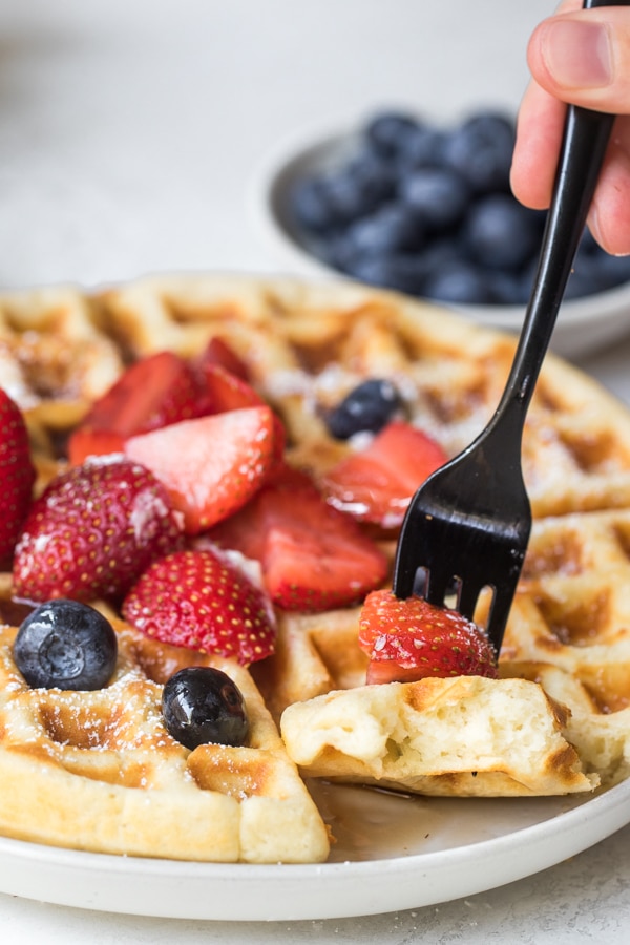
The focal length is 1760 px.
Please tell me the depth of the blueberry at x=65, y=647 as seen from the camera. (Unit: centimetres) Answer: 27.6
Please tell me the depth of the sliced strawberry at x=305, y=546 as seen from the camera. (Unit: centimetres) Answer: 30.6
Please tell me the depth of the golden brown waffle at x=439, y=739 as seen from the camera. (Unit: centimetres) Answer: 26.0
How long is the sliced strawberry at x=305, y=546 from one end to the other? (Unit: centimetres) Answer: 2.6
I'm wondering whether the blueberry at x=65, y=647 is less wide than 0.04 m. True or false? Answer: true
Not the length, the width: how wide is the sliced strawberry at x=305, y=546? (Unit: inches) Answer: 0.7
